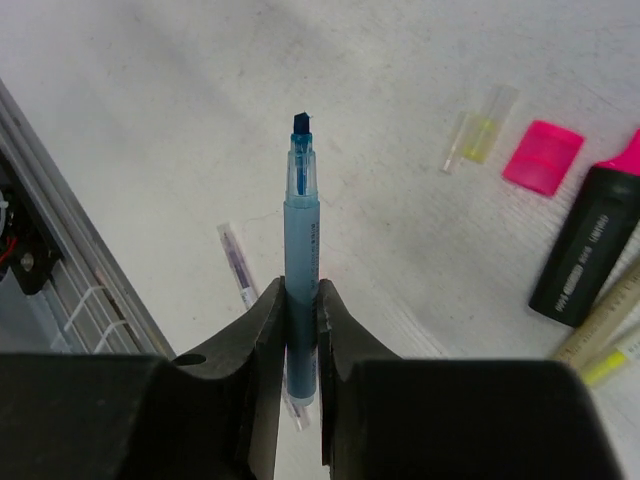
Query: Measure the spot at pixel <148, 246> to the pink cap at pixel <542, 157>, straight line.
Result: 29.9 centimetres
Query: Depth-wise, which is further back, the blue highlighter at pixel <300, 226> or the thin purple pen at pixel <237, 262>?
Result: The thin purple pen
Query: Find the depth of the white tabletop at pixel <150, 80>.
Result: 34.3 centimetres
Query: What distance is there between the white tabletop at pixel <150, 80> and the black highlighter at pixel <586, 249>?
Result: 35.1 centimetres
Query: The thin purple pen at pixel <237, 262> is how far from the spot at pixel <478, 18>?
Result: 21.7 centimetres
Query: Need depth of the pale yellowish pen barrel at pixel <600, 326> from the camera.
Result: 17.8 centimetres
